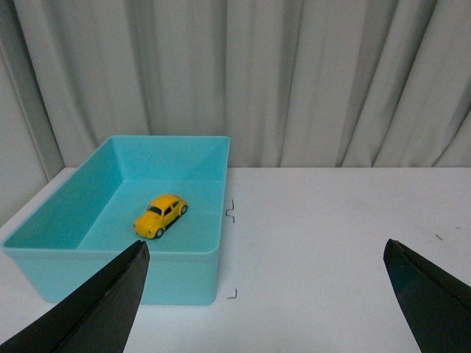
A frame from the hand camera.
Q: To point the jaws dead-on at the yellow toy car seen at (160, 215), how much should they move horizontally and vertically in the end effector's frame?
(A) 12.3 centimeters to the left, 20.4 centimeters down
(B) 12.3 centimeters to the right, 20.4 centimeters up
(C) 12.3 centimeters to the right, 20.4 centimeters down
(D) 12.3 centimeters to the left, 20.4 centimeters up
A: (A)
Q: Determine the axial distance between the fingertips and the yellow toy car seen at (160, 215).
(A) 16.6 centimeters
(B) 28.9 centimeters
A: (B)
